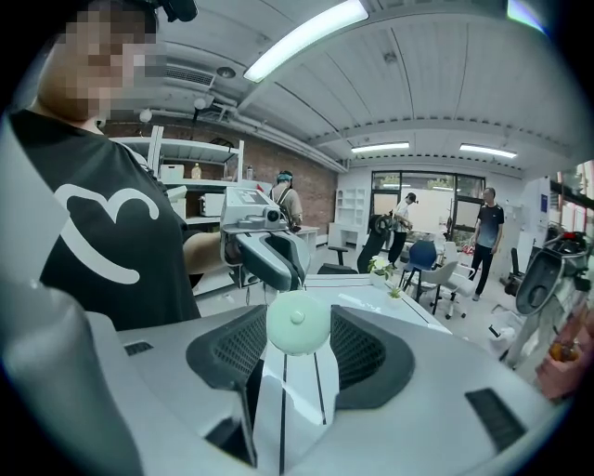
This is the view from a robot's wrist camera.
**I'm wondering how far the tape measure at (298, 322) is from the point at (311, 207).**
~3.8 m

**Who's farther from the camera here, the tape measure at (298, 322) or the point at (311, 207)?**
The point at (311, 207)

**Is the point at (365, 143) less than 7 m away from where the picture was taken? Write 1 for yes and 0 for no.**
1

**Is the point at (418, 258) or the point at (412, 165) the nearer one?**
The point at (418, 258)

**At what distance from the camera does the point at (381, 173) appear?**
~3.9 m

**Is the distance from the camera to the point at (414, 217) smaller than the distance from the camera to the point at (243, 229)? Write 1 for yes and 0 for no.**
0

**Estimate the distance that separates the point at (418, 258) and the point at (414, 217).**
~2.4 m

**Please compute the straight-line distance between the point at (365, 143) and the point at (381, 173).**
~1.4 m

